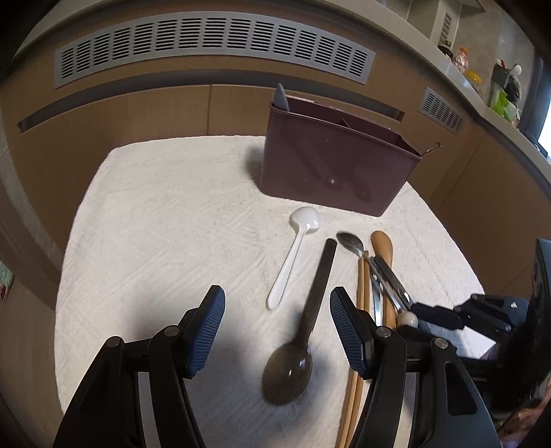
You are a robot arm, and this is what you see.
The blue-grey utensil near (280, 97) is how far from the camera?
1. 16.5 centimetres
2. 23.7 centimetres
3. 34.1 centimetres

1. 16.5 centimetres

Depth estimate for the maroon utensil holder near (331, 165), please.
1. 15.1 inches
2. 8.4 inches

2. 8.4 inches

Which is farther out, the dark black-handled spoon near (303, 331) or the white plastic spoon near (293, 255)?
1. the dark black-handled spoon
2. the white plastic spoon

2. the white plastic spoon

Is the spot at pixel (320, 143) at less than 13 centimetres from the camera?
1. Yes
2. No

2. No

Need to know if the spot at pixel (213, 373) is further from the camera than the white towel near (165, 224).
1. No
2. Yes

1. No

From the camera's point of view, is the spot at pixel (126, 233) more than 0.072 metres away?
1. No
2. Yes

2. Yes

